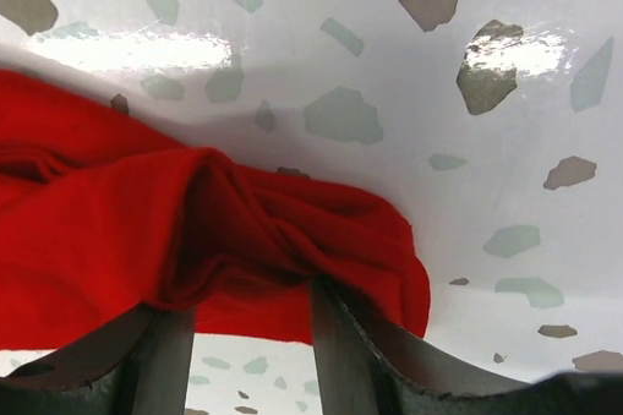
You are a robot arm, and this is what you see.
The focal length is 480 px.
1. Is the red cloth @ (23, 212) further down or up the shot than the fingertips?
up
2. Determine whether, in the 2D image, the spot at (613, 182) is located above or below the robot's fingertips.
above
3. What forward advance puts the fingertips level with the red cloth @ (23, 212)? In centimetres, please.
1.0
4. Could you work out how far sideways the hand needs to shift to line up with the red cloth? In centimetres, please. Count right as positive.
-6.6
